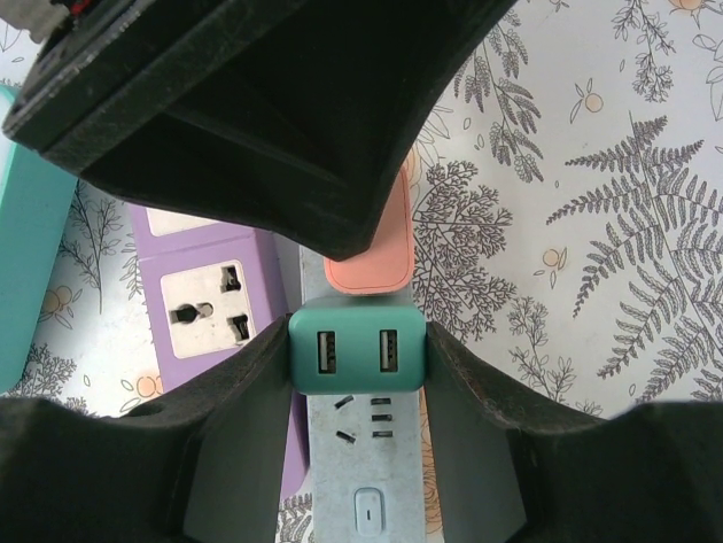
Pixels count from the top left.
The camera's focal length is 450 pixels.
The depth of the teal plug seen at x=356, y=351 is thirteen centimetres.
The depth of the surface at x=530, y=75 exceeds that of the surface at x=282, y=359 by nine centimetres.
The z-distance from the camera to the salmon plug seen at x=373, y=271 is fourteen centimetres.
Of the surface at x=467, y=195 and the grey socket strip seen at x=366, y=467, the lower depth value goes to the grey socket strip seen at x=366, y=467.
Of the surface at x=154, y=198 and the surface at x=12, y=281, the one sitting further away is the surface at x=12, y=281.
